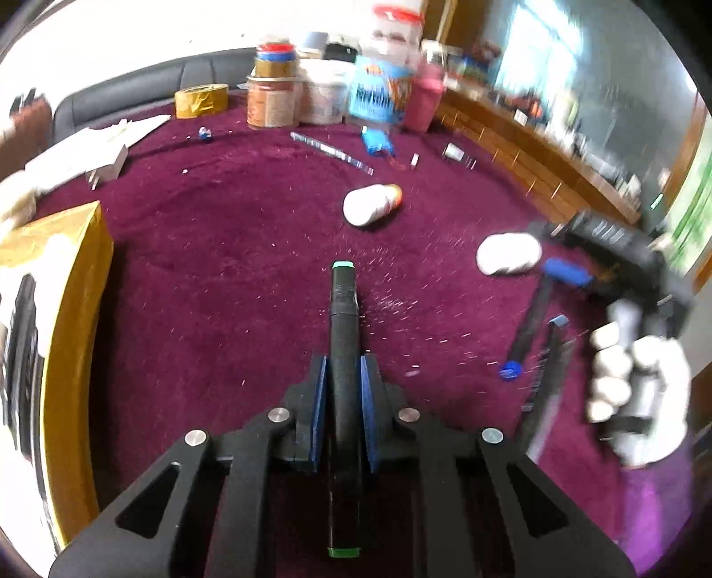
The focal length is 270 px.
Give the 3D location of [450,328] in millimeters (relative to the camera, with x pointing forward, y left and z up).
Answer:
(173, -72, -24)

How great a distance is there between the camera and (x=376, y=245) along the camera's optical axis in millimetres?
211

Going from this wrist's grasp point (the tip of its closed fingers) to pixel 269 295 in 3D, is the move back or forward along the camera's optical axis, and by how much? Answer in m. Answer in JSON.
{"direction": "forward", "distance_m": 0.033}

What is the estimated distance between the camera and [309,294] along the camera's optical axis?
0.557 feet

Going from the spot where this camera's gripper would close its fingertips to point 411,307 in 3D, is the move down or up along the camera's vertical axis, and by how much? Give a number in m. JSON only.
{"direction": "up", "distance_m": 0.025}

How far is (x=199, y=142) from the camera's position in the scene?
29.0 cm

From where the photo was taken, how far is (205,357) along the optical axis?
13.1 centimetres

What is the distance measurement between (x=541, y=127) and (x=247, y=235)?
1.032 m

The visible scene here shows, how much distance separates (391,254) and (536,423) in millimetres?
163

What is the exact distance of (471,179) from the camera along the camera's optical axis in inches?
13.64

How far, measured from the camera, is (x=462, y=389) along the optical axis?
14.6 cm

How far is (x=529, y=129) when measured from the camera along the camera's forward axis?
66.6 centimetres

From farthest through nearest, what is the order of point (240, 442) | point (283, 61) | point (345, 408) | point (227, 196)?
1. point (283, 61)
2. point (227, 196)
3. point (345, 408)
4. point (240, 442)

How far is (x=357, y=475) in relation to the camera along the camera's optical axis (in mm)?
84

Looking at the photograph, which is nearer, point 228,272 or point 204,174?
point 228,272

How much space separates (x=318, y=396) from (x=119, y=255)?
189mm

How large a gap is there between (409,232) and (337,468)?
0.195m

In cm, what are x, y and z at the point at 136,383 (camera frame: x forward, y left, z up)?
(11.1, 11.1, -4.9)

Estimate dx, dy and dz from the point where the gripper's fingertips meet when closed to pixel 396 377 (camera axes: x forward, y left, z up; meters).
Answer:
(0.014, -0.030, -0.012)

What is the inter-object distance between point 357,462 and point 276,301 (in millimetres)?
105

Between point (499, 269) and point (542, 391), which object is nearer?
point (542, 391)

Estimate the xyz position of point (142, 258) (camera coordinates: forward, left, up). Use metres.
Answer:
(0.162, 0.147, 0.025)

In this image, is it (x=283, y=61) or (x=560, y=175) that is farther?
(x=560, y=175)

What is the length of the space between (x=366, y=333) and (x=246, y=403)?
0.078 metres

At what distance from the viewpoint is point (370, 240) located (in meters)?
0.213

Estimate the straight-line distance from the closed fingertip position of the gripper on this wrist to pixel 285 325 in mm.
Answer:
43

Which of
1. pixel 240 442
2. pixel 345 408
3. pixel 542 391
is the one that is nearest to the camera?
pixel 240 442
